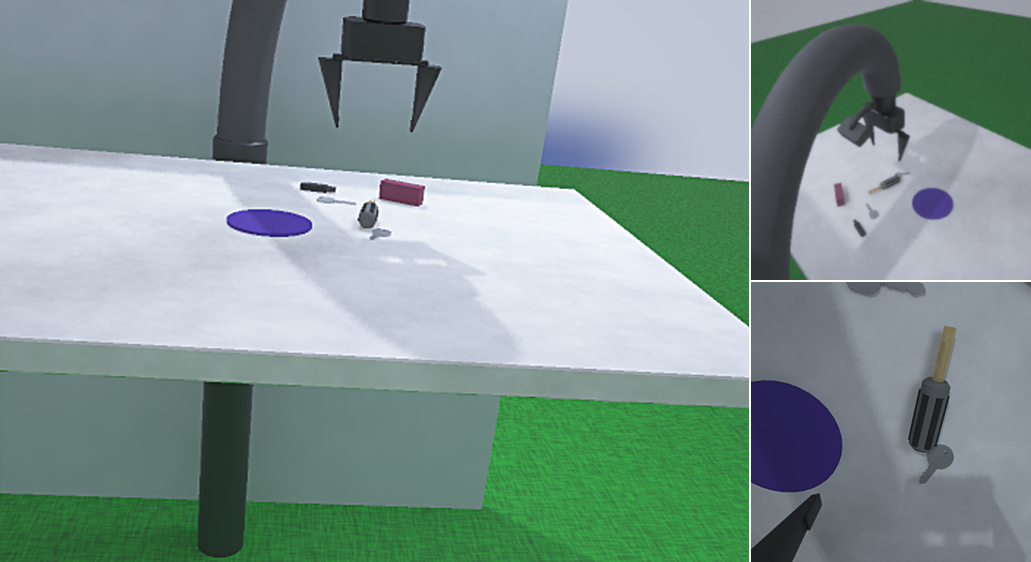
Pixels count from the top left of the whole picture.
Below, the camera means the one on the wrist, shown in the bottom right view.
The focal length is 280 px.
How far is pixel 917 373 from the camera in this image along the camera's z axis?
21.4 centimetres

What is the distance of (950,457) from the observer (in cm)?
23.7

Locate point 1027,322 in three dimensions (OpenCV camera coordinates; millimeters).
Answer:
(98, -71, 190)

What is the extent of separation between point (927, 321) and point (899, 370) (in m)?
0.042

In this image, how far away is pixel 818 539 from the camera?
0.294 meters

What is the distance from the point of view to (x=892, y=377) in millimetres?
218

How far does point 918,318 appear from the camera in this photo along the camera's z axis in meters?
0.198

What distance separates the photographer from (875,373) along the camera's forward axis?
0.715ft

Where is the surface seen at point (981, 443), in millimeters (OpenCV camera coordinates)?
(77, 18, 233)

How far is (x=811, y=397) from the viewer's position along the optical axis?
227mm

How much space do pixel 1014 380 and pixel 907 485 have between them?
0.430 feet

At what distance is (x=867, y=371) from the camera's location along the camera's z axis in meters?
0.218

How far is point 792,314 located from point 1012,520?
10.23 inches
